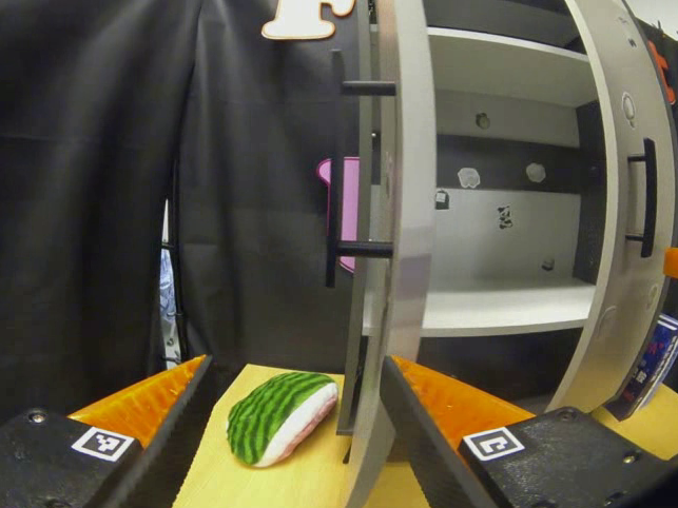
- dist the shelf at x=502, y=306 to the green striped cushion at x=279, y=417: 14.6 in
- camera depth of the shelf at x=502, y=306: 17.6 in
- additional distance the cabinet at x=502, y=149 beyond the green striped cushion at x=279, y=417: 6.1 in
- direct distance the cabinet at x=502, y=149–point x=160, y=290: 32.8 in
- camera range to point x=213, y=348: 29.6 in
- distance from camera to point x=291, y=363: 29.6 in
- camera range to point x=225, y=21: 22.0 in
